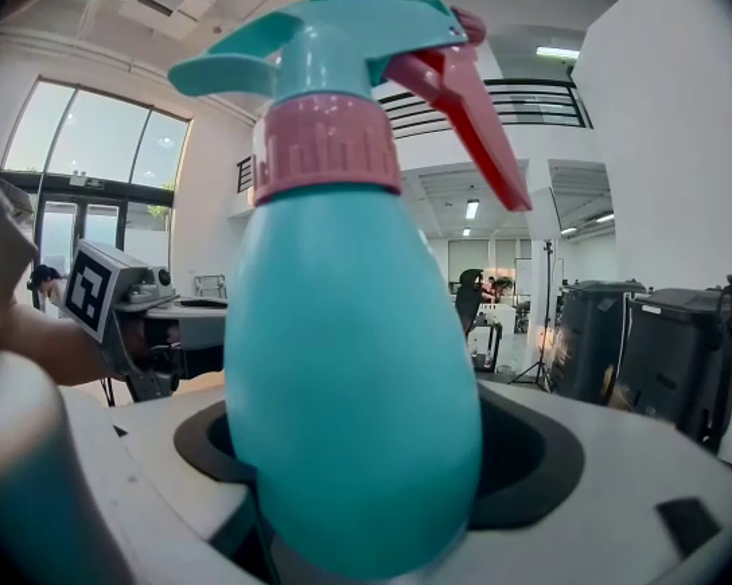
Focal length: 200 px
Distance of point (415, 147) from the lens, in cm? 192.0 cm
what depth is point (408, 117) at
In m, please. 2.043 m
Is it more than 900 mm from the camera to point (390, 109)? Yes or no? yes
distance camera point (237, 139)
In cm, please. 330.5 cm
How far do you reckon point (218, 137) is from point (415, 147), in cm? 401.6 cm
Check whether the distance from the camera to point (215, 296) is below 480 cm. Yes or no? yes
